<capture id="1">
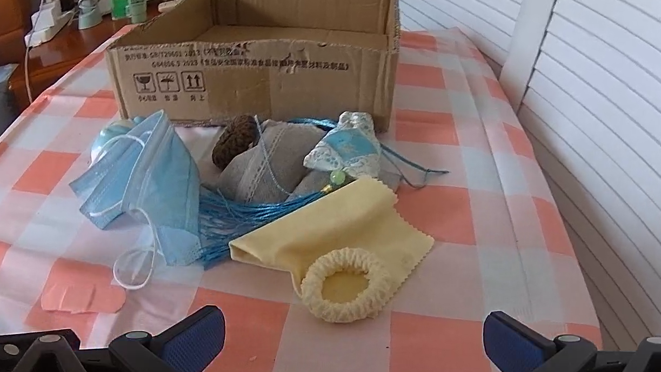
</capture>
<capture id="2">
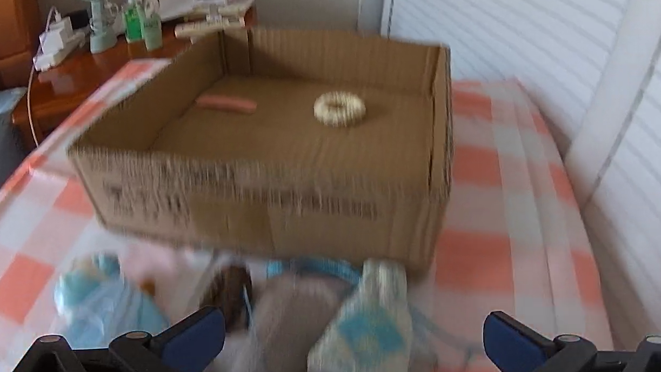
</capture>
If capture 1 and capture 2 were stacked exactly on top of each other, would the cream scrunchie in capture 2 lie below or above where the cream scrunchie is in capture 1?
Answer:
above
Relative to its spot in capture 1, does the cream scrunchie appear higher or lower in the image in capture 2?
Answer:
higher
